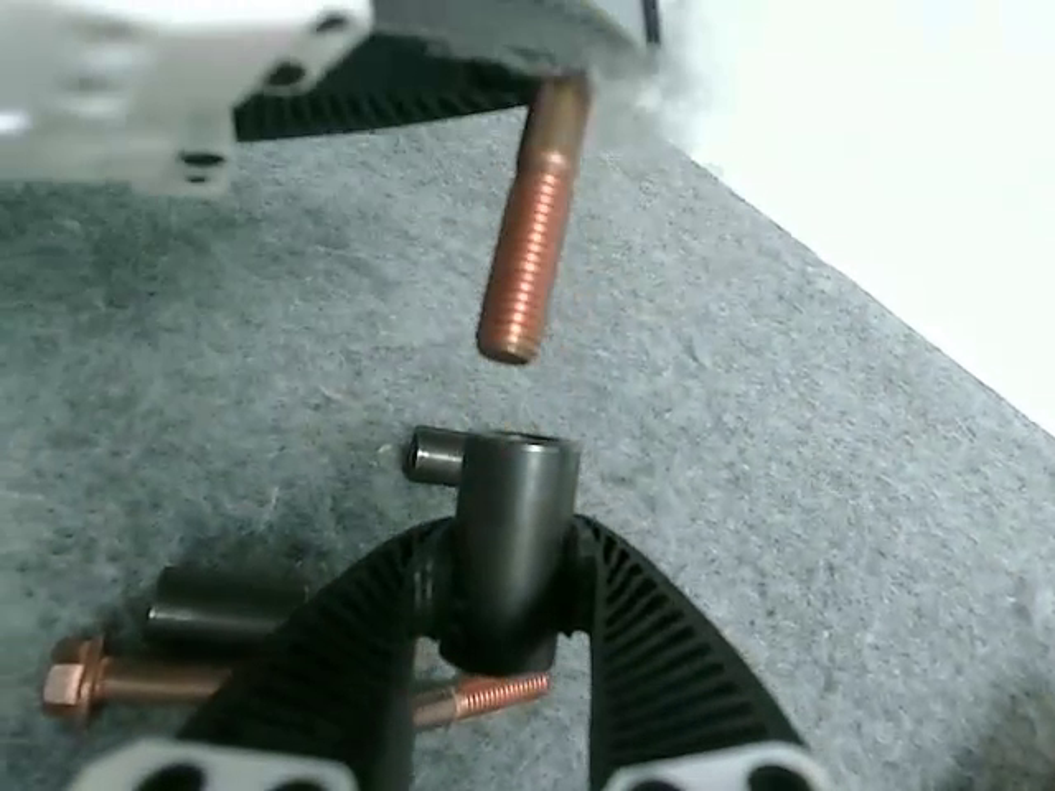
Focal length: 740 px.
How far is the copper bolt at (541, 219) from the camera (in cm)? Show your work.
Physical span ≈ 1.0 cm
Endpoints: (505, 212), (567, 225)
Span in pixels = √((567 - 505)² + (225 - 212)²) = 63 px
Depth = focal length · physical span / span in pixels = 740 · 1.0 / 63 = 11.7 cm
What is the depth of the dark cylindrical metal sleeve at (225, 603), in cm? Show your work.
Physical span ≈ 1.5 cm
Endpoints: (219, 646), (230, 576)
Span in pixels = √((230 - 219)² + (646 - 576)²) = 71 px
Depth = focal length · physical span / span in pixels = 740 · 1.5 / 71 = 15.6 cm
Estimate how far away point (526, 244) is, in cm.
11.7
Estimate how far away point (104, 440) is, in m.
0.195
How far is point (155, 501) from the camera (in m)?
0.190
